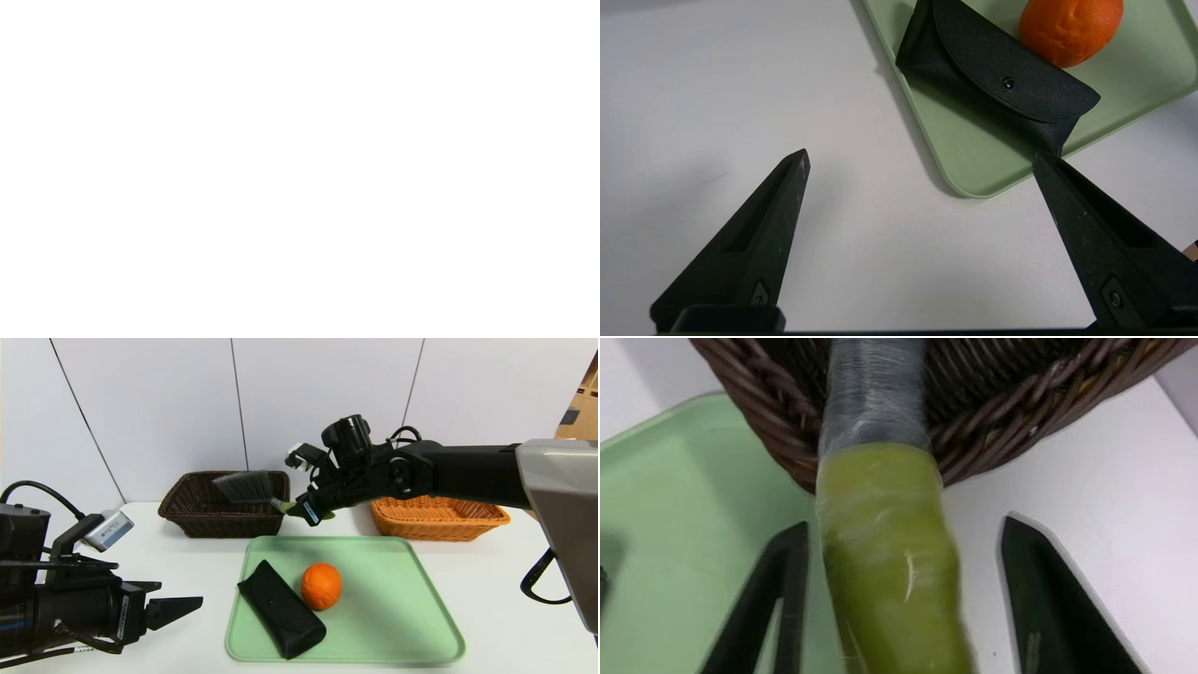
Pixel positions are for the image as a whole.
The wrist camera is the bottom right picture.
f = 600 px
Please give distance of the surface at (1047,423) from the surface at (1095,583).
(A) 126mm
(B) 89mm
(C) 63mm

A

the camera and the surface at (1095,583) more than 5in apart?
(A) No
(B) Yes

B

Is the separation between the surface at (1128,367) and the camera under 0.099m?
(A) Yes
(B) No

B

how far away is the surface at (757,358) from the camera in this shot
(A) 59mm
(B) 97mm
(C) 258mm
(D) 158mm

D

